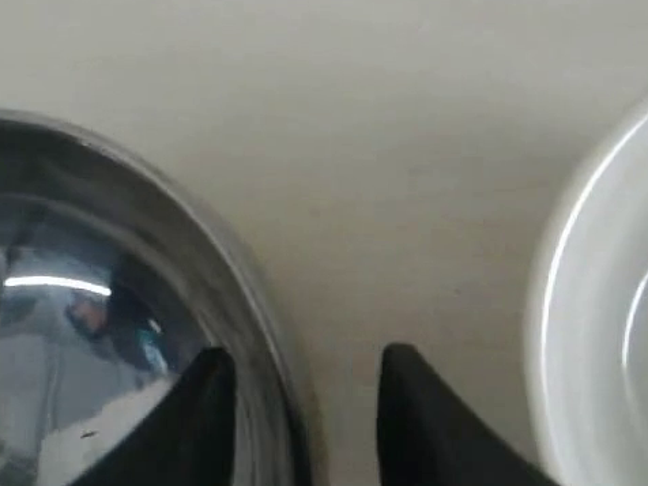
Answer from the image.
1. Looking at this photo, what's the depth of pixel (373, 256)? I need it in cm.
Around 18 cm.
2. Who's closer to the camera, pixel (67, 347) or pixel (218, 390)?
pixel (218, 390)
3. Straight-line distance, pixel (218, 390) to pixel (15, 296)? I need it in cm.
Just about 9 cm.
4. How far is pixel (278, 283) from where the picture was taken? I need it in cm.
That's 18 cm.
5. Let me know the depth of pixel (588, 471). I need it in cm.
Maybe 16 cm.
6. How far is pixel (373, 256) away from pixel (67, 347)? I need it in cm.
I'd say 8 cm.
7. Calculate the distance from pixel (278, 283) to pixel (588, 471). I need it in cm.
9 cm or so.
